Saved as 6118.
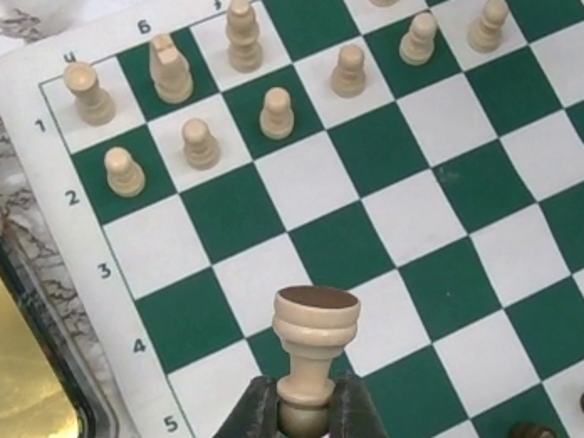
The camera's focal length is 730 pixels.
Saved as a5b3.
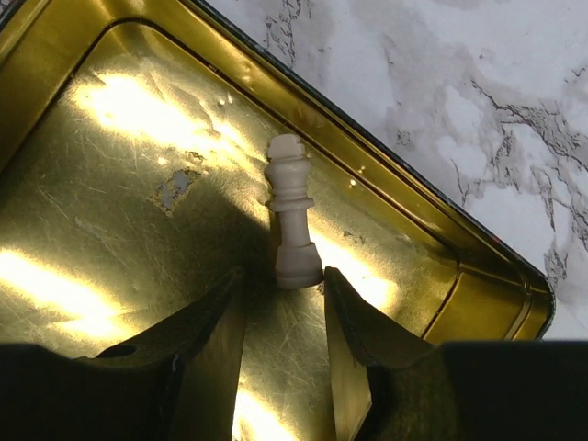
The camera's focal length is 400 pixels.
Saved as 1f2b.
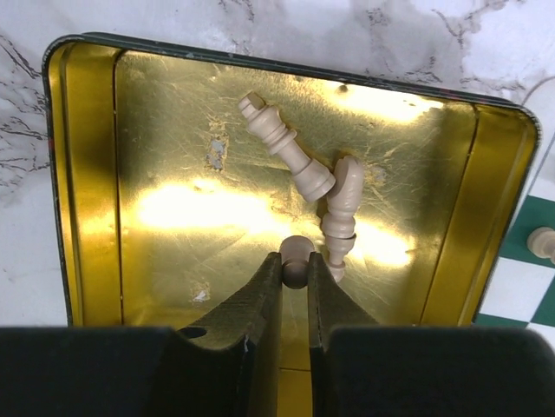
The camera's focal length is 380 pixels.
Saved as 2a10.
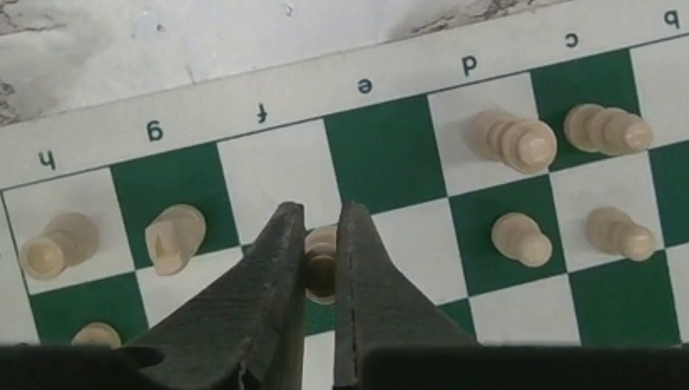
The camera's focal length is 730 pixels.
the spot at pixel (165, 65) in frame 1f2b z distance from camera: 6.8 inches
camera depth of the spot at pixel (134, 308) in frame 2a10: 10.1 inches
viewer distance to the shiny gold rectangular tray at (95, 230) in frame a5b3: 5.5 inches
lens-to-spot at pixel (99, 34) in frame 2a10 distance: 9.5 inches
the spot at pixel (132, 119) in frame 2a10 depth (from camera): 9.7 inches
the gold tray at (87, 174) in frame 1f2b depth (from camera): 6.3 inches
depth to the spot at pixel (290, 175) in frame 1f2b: 7.3 inches
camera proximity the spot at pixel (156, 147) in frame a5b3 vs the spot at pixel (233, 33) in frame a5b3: the spot at pixel (233, 33) in frame a5b3
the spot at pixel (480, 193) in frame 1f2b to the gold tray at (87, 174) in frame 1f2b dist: 6.7 inches
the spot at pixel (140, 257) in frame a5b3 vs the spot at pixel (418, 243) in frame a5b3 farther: the spot at pixel (418, 243) in frame a5b3
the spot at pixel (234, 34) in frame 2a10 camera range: 9.6 inches
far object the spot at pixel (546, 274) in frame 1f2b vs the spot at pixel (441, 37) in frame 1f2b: the spot at pixel (546, 274) in frame 1f2b
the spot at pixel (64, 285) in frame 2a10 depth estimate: 10.0 inches
